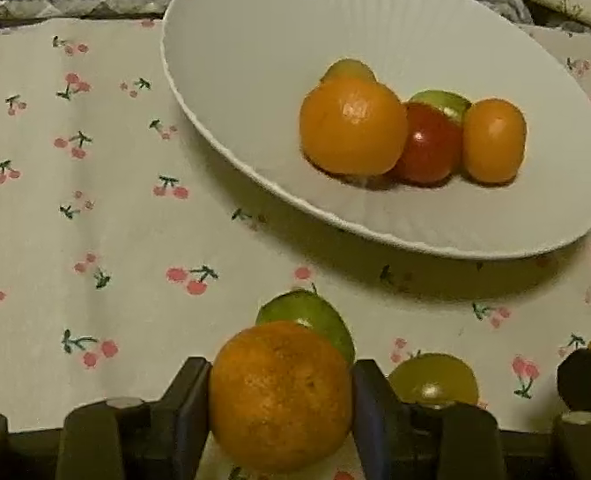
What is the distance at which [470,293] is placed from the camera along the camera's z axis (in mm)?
261

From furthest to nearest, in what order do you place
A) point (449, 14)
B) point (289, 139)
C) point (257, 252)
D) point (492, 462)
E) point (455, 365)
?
point (449, 14) > point (289, 139) > point (257, 252) > point (455, 365) > point (492, 462)

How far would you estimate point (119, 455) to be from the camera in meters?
0.087

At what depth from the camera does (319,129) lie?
0.244 metres

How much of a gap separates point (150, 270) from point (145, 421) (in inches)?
4.71

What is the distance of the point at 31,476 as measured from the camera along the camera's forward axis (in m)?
0.094

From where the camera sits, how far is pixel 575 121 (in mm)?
307

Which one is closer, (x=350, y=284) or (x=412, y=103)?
(x=350, y=284)

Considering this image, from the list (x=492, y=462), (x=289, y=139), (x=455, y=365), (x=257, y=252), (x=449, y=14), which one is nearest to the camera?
(x=492, y=462)

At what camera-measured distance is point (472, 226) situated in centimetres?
25.3

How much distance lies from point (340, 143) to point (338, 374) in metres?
0.120

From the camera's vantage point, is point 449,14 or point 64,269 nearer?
point 64,269

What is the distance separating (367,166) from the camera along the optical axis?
248mm

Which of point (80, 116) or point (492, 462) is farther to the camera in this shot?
point (80, 116)

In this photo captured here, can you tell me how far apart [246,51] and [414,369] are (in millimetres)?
167

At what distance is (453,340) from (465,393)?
43mm

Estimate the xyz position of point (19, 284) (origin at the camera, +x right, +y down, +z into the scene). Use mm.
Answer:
(-93, 15, 209)

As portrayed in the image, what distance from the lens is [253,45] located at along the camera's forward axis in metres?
0.299

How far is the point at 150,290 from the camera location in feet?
0.733

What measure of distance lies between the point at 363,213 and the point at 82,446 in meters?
0.163

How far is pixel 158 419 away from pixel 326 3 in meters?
0.275

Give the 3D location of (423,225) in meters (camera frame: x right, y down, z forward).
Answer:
(0.048, -0.006, 0.244)

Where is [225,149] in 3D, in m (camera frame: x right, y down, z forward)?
(-0.024, -0.031, 0.220)
